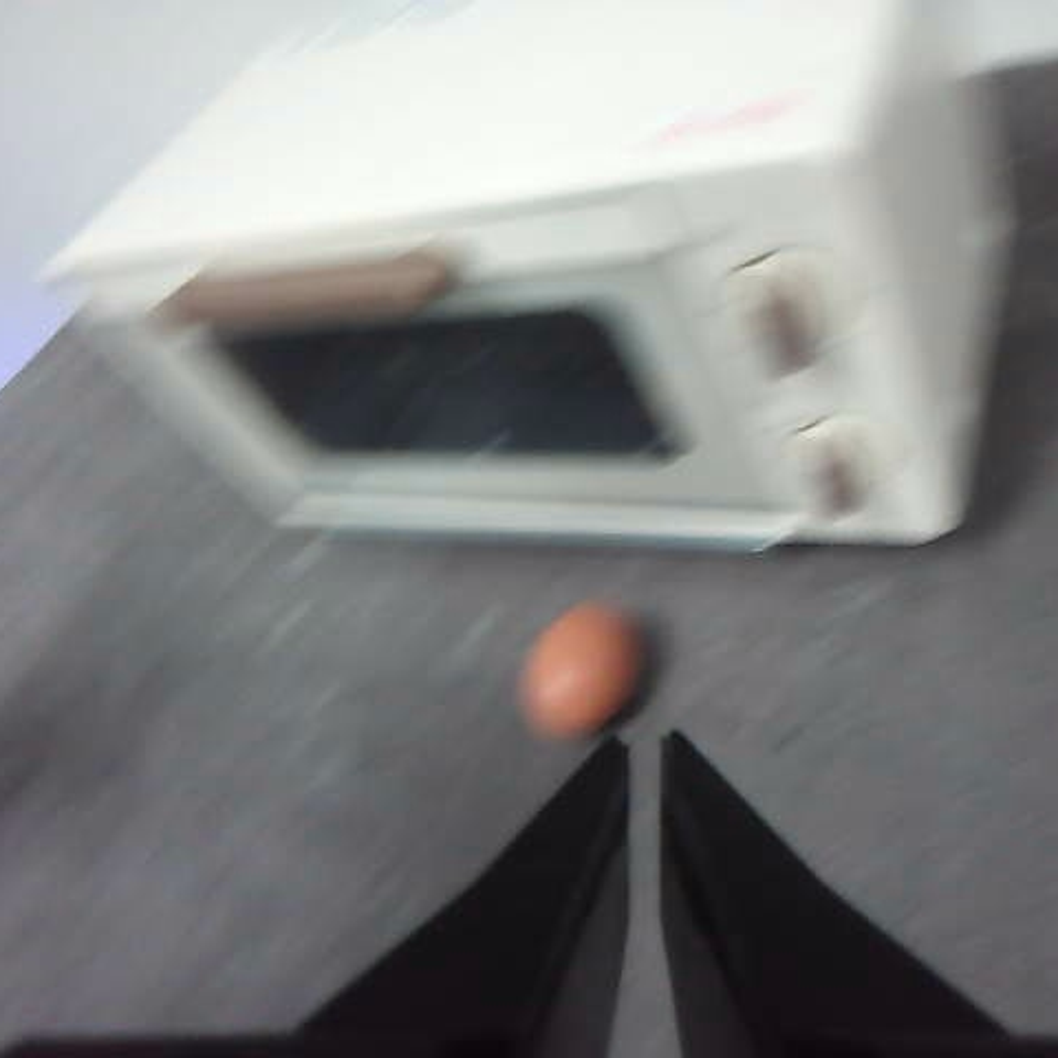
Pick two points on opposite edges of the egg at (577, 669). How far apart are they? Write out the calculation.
Physical size ~ 4.6 cm
Edge pixels: (541, 633), (619, 711)
Size in the image = sqrt((619 - 541)**2 + (711 - 633)**2) = 110 px
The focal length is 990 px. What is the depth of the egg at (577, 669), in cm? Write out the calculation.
Depth = focal length * physical size / size in the image = 990 * 4.6 / 110 = 41.4 cm
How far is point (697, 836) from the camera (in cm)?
9.3
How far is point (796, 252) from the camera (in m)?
0.304
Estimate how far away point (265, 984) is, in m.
0.400
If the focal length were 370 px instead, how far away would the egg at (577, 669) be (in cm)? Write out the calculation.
Depth = focal length * physical size / size in the image = 370 * 4.6 / 110 = 15.5 cm
